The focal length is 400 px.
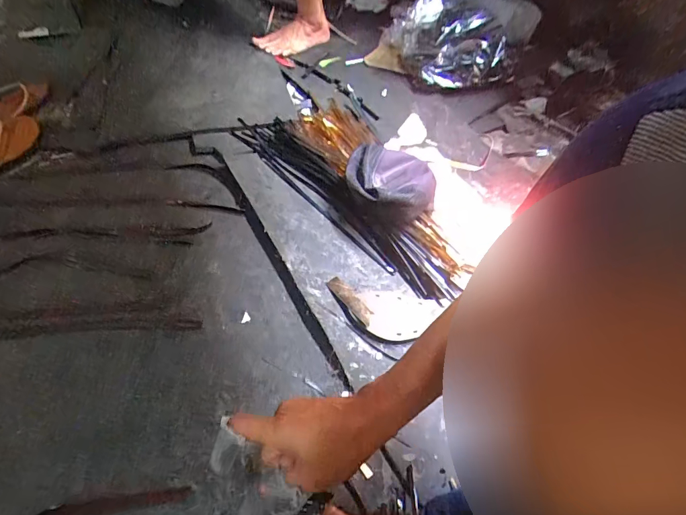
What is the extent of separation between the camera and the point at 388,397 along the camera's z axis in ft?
1.20

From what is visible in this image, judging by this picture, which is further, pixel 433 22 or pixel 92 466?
pixel 433 22

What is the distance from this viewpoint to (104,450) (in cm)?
52.9

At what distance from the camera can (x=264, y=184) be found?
814mm

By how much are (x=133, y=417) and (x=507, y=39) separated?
1281 millimetres

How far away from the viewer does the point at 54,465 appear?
509 millimetres

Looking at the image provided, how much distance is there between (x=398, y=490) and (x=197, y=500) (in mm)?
265

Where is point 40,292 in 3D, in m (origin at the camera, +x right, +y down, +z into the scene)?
(-0.477, 0.056, 0.626)

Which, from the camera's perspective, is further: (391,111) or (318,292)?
(391,111)

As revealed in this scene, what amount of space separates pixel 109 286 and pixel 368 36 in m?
1.59

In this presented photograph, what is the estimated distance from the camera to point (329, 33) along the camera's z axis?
3.892 feet

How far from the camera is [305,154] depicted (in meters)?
0.88

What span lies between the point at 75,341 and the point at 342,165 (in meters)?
0.58

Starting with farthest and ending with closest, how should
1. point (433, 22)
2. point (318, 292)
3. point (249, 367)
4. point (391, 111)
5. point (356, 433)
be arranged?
point (433, 22) → point (391, 111) → point (318, 292) → point (249, 367) → point (356, 433)

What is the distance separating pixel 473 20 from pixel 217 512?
1325 millimetres

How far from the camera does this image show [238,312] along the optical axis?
66.8 centimetres

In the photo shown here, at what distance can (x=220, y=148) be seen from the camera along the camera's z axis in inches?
33.32

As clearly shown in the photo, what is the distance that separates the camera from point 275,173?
32.96 inches

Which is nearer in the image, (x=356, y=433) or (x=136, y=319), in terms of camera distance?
(x=356, y=433)

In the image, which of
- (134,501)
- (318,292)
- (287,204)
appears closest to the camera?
(134,501)

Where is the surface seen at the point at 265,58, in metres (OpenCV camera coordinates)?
(-0.207, -0.533, 1.063)

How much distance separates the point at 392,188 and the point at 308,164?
19.4cm

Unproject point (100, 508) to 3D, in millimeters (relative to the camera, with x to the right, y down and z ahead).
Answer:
(-297, 307, 486)
